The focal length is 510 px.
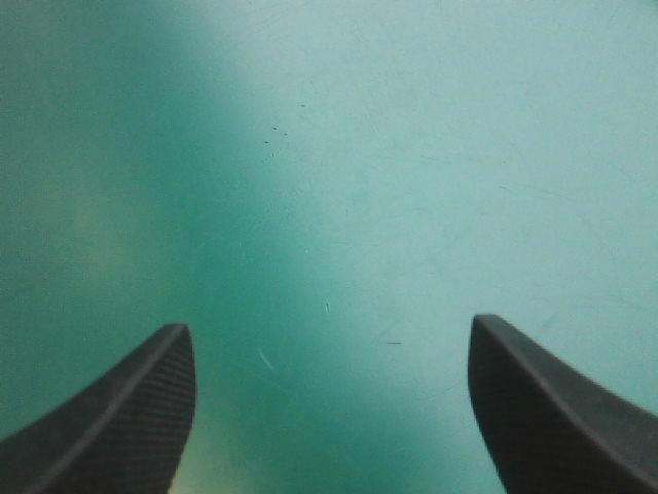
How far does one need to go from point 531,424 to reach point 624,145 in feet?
1.095

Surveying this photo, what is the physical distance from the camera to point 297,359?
1.117 feet

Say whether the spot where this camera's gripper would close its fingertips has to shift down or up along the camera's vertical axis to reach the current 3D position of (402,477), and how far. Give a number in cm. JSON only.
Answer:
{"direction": "down", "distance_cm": 12.3}

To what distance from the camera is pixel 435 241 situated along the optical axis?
0.356 m

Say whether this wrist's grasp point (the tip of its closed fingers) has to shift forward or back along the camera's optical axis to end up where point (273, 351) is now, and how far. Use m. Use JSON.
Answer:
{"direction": "forward", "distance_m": 0.224}

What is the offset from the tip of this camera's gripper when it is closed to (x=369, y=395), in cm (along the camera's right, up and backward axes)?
(2.7, -8.0, -20.7)

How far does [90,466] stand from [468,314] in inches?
11.56

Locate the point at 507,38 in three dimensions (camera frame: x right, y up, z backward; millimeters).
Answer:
(143, 144, -402)

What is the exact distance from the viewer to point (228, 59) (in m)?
0.433

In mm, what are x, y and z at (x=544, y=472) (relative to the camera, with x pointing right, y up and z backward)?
(36, -41, -84)

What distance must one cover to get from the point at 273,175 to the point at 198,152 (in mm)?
66

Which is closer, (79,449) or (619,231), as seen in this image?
(79,449)

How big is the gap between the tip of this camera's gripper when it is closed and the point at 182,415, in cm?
3.5

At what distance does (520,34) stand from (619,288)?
20.6 cm

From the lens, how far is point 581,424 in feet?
0.240

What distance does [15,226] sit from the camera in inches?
15.80

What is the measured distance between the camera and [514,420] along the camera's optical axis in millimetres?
95

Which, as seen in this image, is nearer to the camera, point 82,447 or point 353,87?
point 82,447

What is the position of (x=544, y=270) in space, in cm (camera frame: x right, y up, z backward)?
(14.5, -3.2, -33.8)

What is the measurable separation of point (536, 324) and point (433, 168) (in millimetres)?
128

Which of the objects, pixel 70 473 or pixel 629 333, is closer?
pixel 70 473

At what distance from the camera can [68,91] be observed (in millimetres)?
441

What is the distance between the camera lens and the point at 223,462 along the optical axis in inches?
12.78

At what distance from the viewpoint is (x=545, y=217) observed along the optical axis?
350mm

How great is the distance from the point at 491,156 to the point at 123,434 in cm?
33.6
